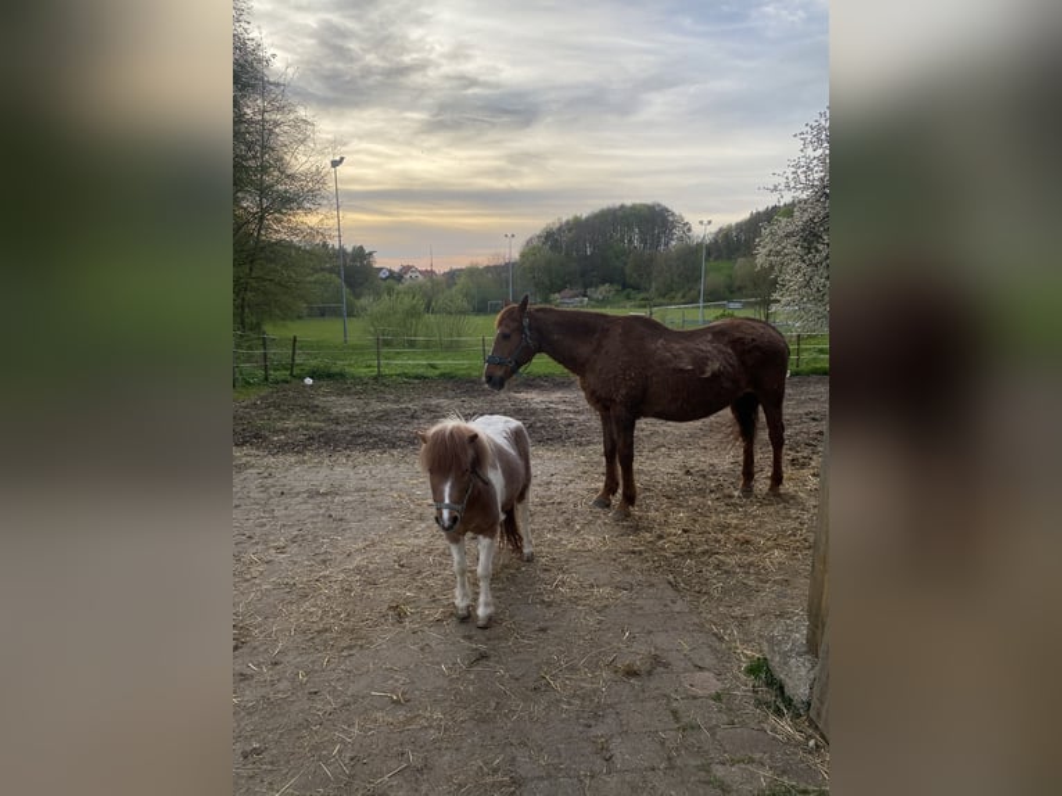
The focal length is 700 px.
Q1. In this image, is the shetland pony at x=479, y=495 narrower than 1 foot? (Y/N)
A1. N

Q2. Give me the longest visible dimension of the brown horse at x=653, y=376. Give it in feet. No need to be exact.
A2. about 7 feet

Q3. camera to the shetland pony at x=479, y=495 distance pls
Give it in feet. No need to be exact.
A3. about 11 feet

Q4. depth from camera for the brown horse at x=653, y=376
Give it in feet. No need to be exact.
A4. about 16 feet

